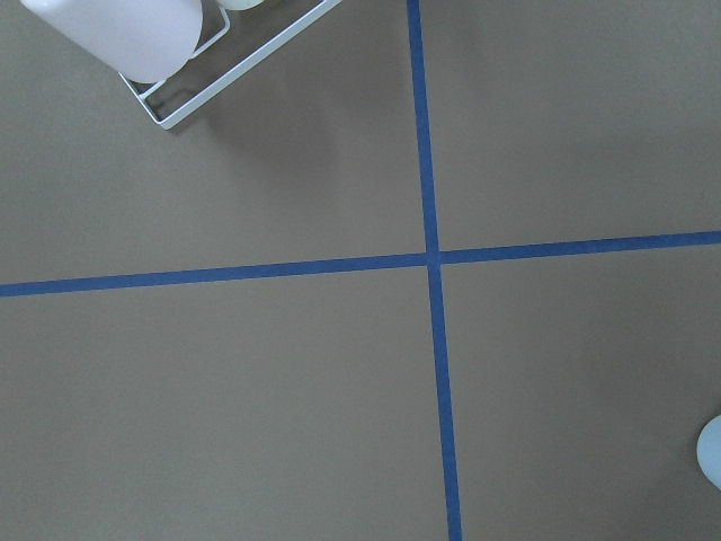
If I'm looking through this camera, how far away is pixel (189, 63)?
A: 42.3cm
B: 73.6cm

A: 42.3cm

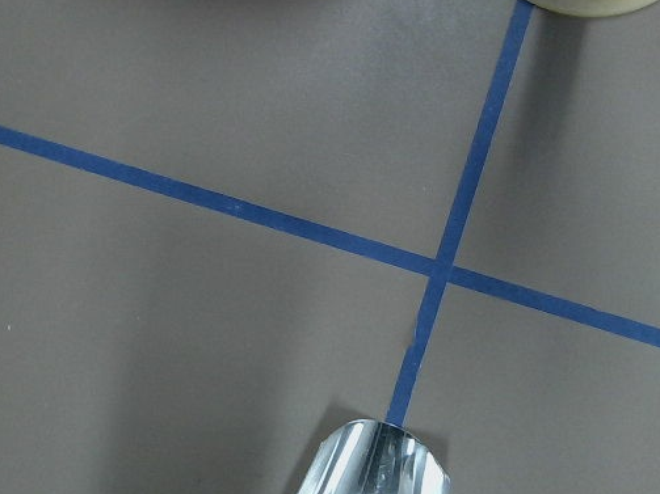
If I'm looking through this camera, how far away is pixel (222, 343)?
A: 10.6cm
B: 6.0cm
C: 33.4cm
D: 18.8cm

C: 33.4cm

